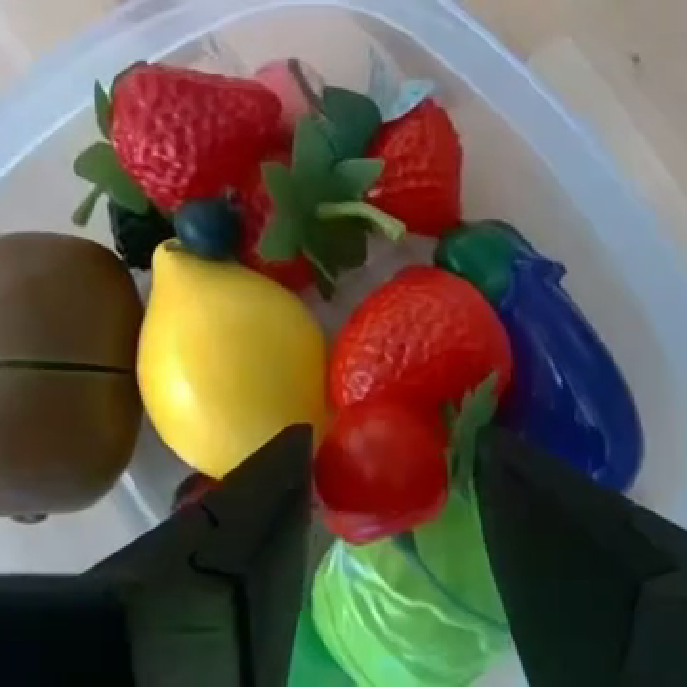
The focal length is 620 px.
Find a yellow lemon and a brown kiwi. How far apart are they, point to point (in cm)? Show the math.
Yellow lemon: at (233, 350), depth ≈ 12.3 cm
Brown kiwi: at (25, 352), depth ≈ 12.3 cm
Gap across the image ≈ 4.2 cm
Depth gap = 12.3 - 12.3 = 0.0 cm
Distance = √(gap across the image² + depth gap²) = √(4.2² + 0.0²) = 4.2 cm
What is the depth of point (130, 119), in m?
0.124
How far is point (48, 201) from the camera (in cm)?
17.0
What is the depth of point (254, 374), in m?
0.124
